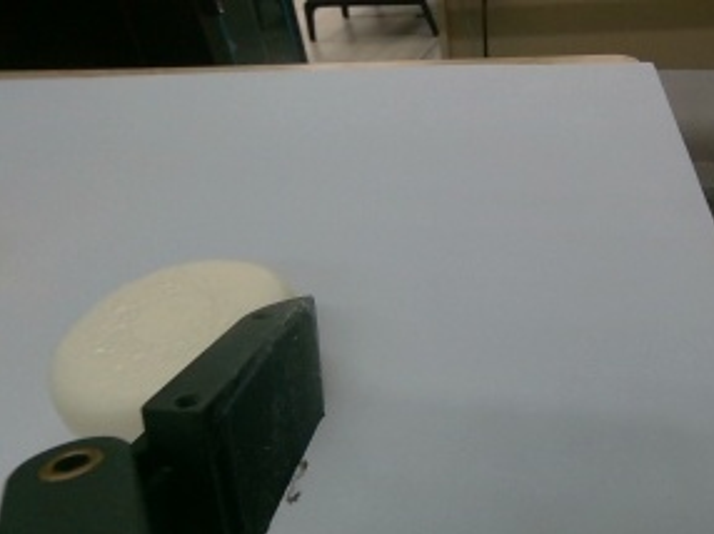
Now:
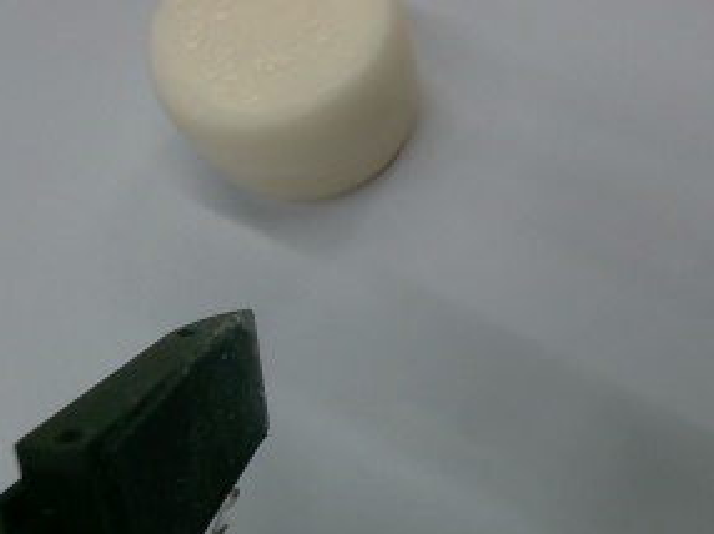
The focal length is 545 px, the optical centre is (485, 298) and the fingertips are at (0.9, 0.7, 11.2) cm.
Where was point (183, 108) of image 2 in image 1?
[81, 404]
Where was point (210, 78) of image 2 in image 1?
[117, 370]
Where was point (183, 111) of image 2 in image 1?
[80, 406]
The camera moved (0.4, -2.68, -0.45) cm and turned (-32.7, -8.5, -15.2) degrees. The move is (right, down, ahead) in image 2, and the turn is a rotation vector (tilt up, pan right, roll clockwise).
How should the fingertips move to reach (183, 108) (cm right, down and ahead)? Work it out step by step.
In image 1: (81, 404)
Lens distortion: small
Corrected for the turn = (81, 404) rotated by (32.7, 8.5, 15.2) degrees = (189, -16)
Parallax in y = -16 - 108 = -124 px
Pixels from centre = -16 - 298 = -314 px
Depth = (focal length · move down - pixels from centre · move ahead) / parallax = (545 · (-2.68) - (-314) · (-0.45)) / (-124) = (-1460.6 - 141.3) / (-124) = -1601.9 / (-124) = 12.9 cm
Right of the camera = (x - centre x) · depth / focal length = (183 - 485) · 12.9 / 545 = -7.1 cm
Down from the camera = (y - centre y) · depth / focal length = (108 - 298) · 12.9 / 545 = -4.5 cm
From the fingertips = (right, down, depth) - fingertips = (-7.1, -4.5, 12.9) - (0.9, 0.7, 11.2) = (-8.0, -5.2, 1.7) cm
Would the fingertips close on that exact spot? no
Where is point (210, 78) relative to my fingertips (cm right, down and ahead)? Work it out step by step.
In image 1: (117, 370)
Lens distortion: small
Corrected for the turn = (117, 370) rotated by (32.7, 8.5, 15.2) degrees = (220, -47)
Parallax in y = -47 - 78 = -125 px
Pixels from centre = -47 - 298 = -345 px
Depth = (focal length · move down - pixels from centre · move ahead) / parallax = (545 · (-2.68) - (-345) · (-0.45)) / (-125) = (-1460.6 - 155.25) / (-125) = -1615.85 / (-125) = 12.9 cm
Right of the camera = (x - centre x) · depth / focal length = (210 - 485) · 12.9 / 545 = -6.5 cm
Down from the camera = (y - centre y) · depth / focal length = (78 - 298) · 12.9 / 545 = -5.2 cm
From the fingertips = (right, down, depth) - fingertips = (-6.5, -5.2, 12.9) - (0.9, 0.7, 11.2) = (-7.4, -5.9, 1.7) cm
Would the fingertips close on that exact spot? no
